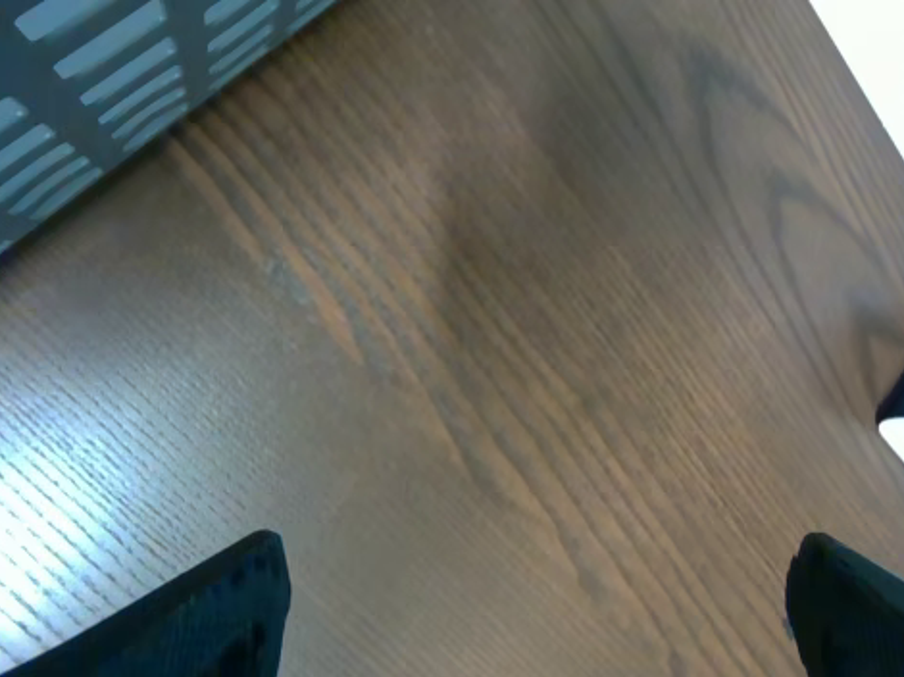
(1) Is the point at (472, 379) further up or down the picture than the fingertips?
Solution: Up
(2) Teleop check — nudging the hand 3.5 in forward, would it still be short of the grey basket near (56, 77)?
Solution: No
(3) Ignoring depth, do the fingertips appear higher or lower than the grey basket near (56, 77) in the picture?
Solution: Lower
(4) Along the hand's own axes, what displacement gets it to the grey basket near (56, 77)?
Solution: Left: 99 mm, up: 66 mm, forward: 71 mm
